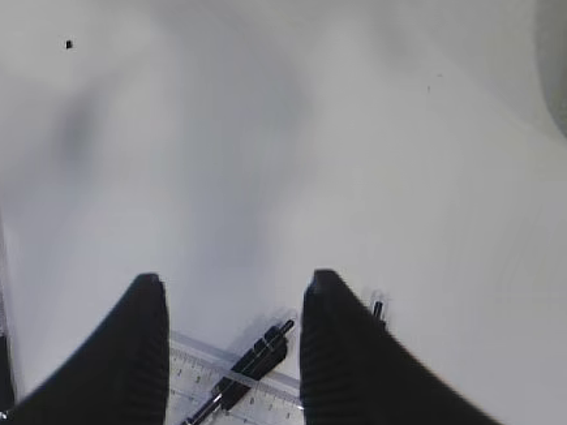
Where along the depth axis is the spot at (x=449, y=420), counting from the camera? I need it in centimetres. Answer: 7.6
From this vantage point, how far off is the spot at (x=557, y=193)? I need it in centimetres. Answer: 34.6
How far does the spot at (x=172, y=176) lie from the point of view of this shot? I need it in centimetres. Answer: 34.8
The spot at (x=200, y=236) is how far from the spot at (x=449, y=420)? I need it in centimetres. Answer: 28.1
